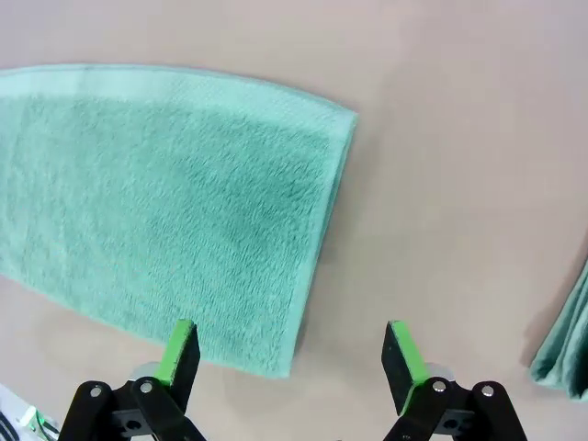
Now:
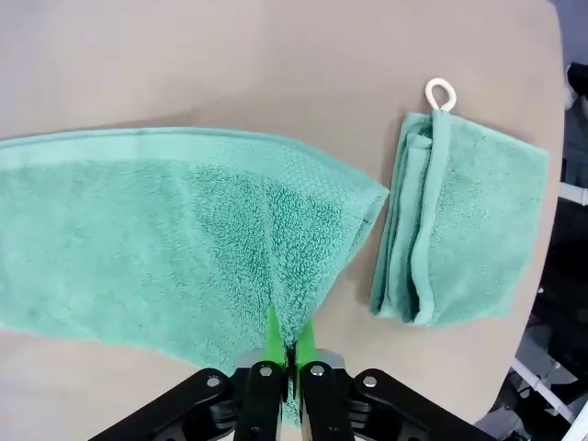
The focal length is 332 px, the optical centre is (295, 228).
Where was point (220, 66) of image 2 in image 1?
[462, 38]
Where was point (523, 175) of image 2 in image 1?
out of view
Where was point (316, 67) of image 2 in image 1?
[560, 77]
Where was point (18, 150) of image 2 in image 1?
[141, 76]
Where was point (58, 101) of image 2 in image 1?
[218, 21]
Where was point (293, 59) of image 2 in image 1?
[540, 59]
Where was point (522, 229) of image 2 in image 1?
out of view
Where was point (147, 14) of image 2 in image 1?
out of view
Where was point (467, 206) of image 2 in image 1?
out of view
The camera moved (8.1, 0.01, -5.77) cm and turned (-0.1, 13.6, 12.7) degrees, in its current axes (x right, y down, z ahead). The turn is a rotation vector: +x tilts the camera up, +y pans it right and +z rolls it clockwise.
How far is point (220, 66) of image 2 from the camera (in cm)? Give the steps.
In image 1: (462, 38)
Lens distortion: too large to triangulate
Estimated depth ≈ 20.9 cm
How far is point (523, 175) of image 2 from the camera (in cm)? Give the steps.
In image 1: out of view, so can't triangulate
Estimated depth ≈ 25.6 cm
